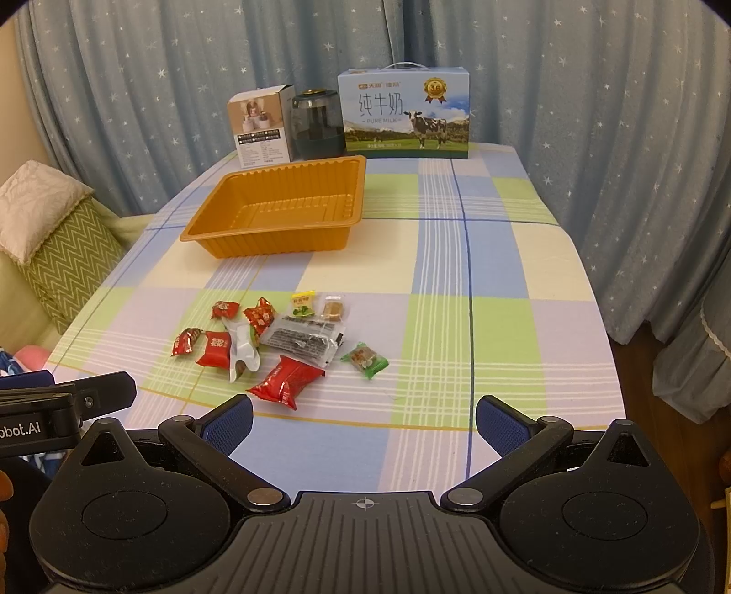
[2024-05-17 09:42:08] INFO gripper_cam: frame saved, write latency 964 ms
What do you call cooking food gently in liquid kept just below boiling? Simmering
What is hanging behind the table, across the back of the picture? Grey-blue curtains with stars
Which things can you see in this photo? There is a checked table with an orange basket, a milk box, another box, a dark clear container and small wrapped packets, plus curtains, cushions and black robot grippers.
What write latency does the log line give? 964 ms
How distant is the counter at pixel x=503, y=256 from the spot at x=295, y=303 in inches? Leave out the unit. 11.4
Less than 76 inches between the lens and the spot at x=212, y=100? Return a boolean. True
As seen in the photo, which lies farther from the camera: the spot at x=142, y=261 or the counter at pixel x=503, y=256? spot at x=142, y=261
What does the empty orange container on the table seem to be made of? It seems to be made of plastic.
